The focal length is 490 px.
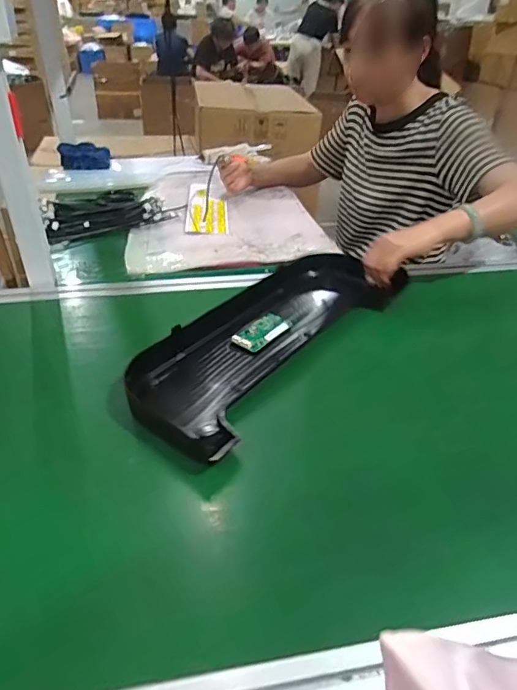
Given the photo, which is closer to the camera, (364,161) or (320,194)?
(364,161)

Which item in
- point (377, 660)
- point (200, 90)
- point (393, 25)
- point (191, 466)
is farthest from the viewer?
point (200, 90)

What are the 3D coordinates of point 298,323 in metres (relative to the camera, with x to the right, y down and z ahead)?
(0.063, -0.034, 0.767)

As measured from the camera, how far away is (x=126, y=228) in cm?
106.4

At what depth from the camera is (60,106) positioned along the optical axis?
1.38 metres

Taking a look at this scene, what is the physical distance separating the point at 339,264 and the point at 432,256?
15.89 inches

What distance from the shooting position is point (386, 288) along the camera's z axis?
83.6 centimetres

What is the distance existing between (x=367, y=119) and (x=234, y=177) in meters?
0.34

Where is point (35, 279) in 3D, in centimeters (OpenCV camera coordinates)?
(-38.1, -11.1, 83.2)

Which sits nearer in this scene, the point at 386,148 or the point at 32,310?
the point at 32,310

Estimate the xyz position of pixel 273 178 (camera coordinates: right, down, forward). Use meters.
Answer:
(0.043, -0.476, 1.392)

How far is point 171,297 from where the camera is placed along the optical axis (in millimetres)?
856

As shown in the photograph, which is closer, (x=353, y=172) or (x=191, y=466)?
(x=191, y=466)

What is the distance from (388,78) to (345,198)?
31.9 cm

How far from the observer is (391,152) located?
3.576 ft

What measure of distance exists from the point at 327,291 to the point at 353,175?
0.49 meters

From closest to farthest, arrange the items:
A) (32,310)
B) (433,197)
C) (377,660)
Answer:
(377,660)
(32,310)
(433,197)

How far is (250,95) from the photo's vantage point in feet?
6.91

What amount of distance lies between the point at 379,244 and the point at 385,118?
415 mm

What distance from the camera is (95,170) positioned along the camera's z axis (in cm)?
137.8

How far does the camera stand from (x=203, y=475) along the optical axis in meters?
0.53

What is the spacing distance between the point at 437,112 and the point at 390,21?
198 millimetres

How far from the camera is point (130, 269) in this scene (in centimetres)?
90.7
